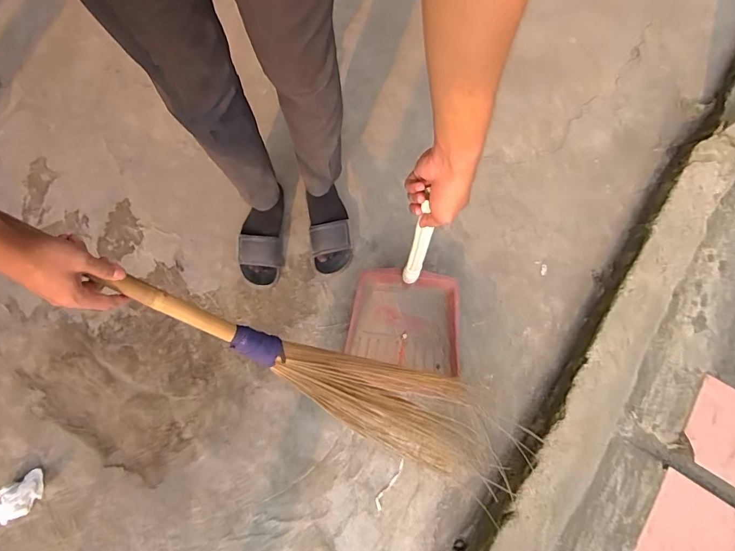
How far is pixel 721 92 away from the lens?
1.196 meters

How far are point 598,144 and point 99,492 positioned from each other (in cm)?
149.9

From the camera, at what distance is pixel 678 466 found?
37.78 inches

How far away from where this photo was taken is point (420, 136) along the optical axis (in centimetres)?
118.1

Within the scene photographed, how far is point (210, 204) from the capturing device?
1.061m

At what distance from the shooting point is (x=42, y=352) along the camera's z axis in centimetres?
95.1

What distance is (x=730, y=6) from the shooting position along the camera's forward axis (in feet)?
4.265

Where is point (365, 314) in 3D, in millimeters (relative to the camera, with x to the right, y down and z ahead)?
(-7, 93, 1001)

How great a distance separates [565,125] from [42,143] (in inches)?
57.50

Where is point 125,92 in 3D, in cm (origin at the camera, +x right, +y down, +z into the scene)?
(-68.9, -51.8, 113.3)

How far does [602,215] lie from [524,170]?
8.79 inches

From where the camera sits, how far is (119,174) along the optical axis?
1.082m

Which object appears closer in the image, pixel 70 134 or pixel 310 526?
pixel 310 526

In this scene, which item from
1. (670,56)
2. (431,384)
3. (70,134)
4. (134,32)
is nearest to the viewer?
(134,32)

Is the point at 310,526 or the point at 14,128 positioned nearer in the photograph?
the point at 310,526

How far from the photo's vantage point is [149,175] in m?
1.089

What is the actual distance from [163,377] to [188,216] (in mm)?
413

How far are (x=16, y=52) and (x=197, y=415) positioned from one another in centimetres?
122.0

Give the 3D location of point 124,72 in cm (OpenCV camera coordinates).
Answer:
(-69.4, -57.7, 113.7)

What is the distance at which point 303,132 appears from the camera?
790 mm

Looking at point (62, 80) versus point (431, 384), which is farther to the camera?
point (62, 80)

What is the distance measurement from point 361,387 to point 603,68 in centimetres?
114.5

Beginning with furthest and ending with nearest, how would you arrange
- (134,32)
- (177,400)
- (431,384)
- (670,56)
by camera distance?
(670,56) > (177,400) > (431,384) > (134,32)
